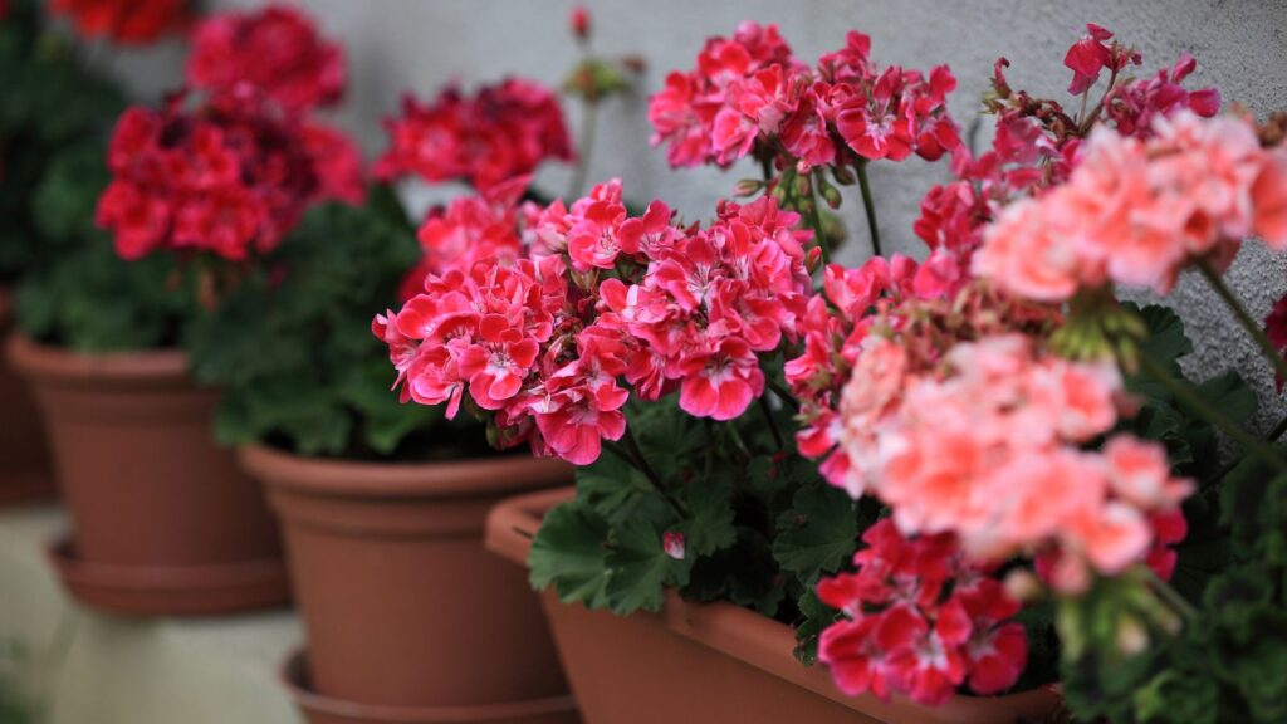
Prompt: Depth reading at the red flower in background @ column 219, row 175? Round it.
Response: 154 cm or so.

Prompt: Give me the direct distance from the pot saucer @ column 172, row 585 to the spot at pixel column 258, row 386. Round it.
Response: approx 27 cm

Prompt: Give me the depth of the brown plastic planter @ column 414, row 591. Round it.
Response: 148 cm or so.

Prompt: From where this photo was taken, how far away is the clay pot rim @ column 399, row 475? Round it.
Response: Around 144 cm.

Prompt: Which has more distance from the camera: the spot at pixel column 1203, row 541 or the pot saucer @ column 172, row 585?
Response: The pot saucer @ column 172, row 585 is further.

